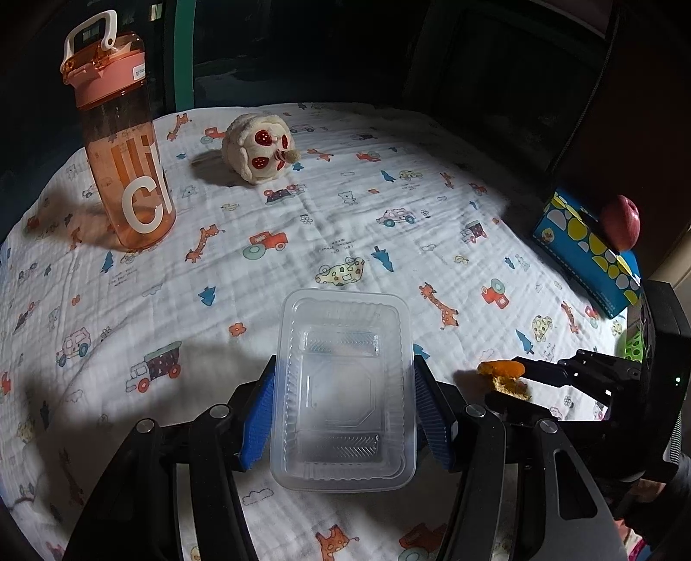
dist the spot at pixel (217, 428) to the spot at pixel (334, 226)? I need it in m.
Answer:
0.234 m.
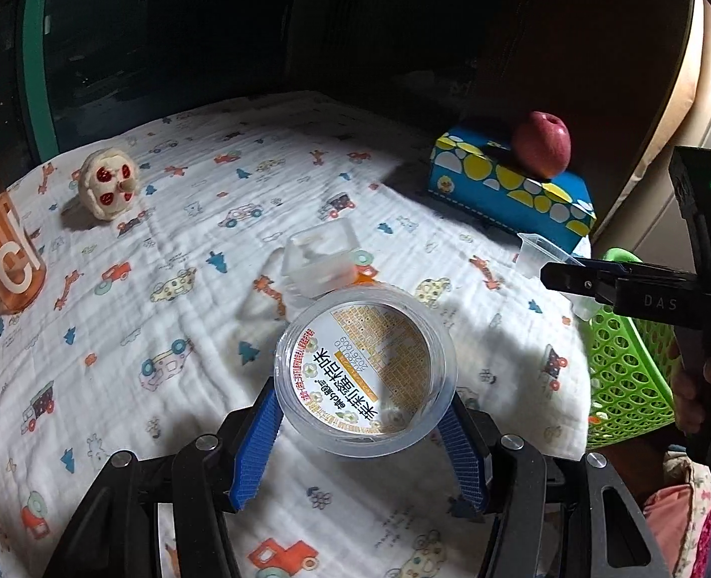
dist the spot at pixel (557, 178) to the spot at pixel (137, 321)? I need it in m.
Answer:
0.505 m.
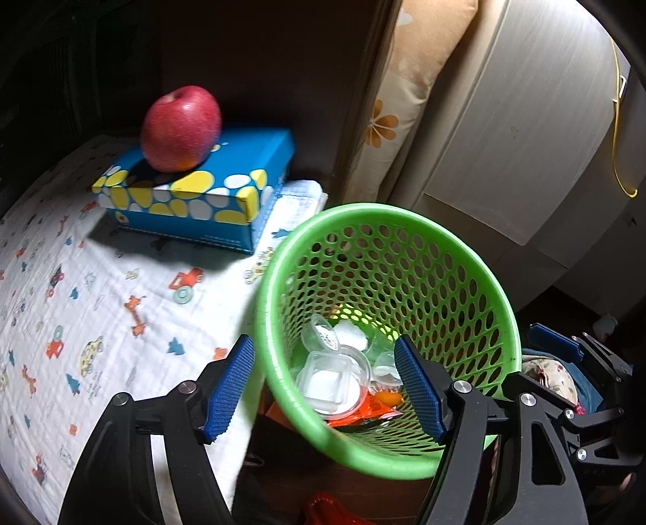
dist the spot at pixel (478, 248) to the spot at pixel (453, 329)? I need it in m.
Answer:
0.448 m.
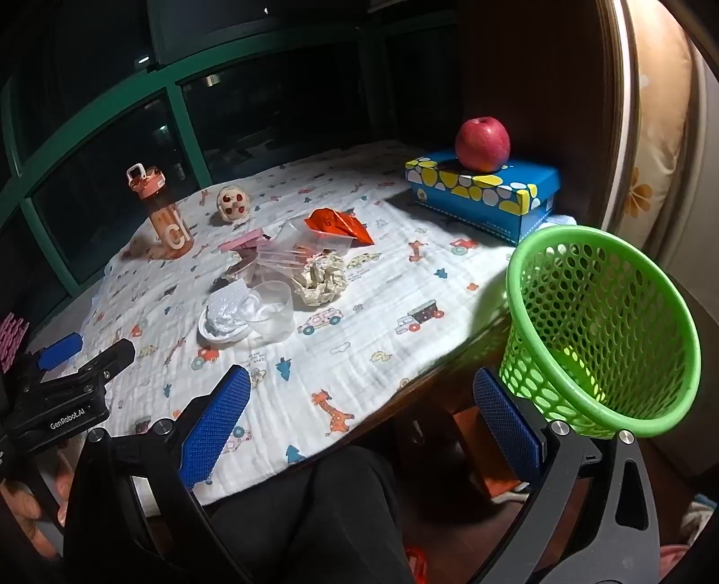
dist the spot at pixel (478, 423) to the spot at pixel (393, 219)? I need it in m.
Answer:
0.399 m.
